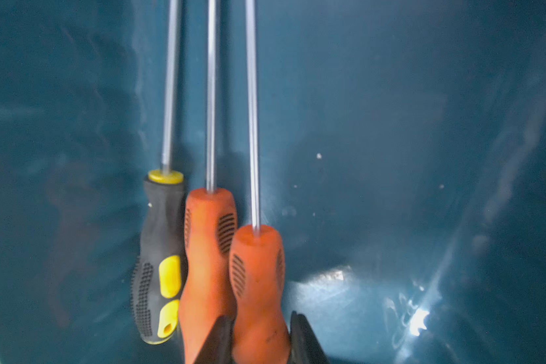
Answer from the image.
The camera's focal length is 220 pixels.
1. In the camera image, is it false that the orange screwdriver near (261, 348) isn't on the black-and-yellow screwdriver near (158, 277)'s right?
Yes.
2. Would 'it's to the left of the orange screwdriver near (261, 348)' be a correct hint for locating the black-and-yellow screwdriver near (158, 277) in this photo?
Yes.
